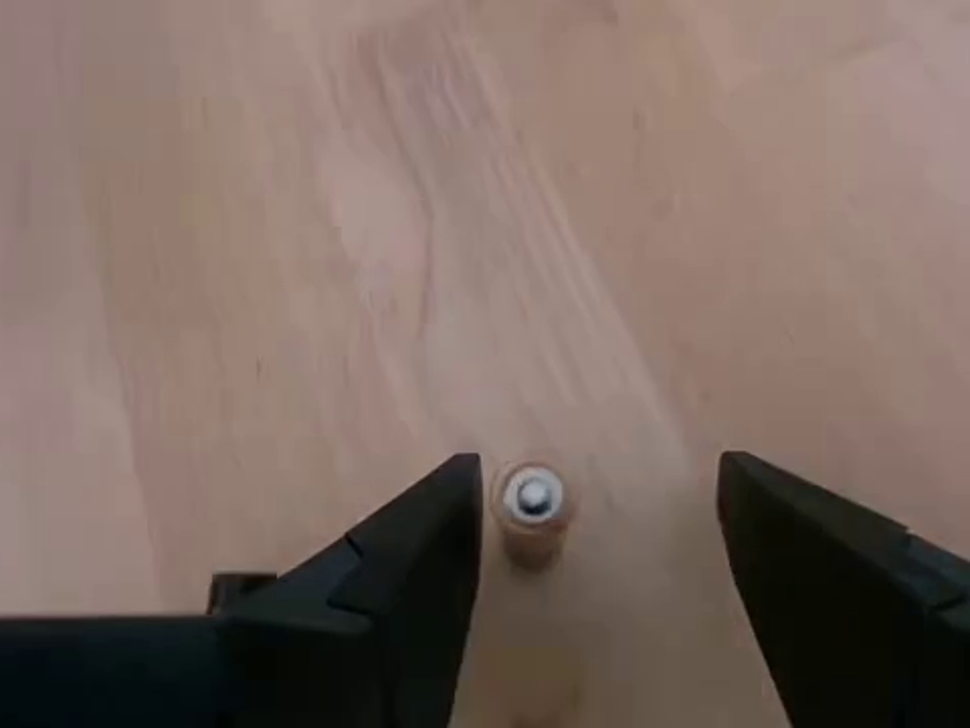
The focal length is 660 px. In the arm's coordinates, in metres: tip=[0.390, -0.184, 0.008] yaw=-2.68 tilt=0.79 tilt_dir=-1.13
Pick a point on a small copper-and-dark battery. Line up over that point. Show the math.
Small copper-and-dark battery: pixel (532, 508)
Where the gripper would land: (596, 494)
Error right in the image ≈ -0.012 m
Error up in the image ≈ -0.003 m
Image right, in the arm's axes = (cos(yaw), sin(yaw)) = (cos(-2.68), sin(-2.68)) = (-0.895, -0.445)
Image up, in the arm's axes = (-sin(yaw), cos(yaw)) = (0.445, -0.895)
Move = error right * image right + error up * image up = -0.012 * (-0.895, -0.445) + (-0.003) * (0.445, -0.895) = (0.009, 0.008) m
Goal = tip + move = (0.390, -0.184) + (0.009, 0.008) = (0.399, -0.176) m
Distance to move = sqrt(0.009^2 + 0.008^2) = 0.012 m
Lined up to begin with (within 0.02 m)? 0.012 < 0.02, so yes
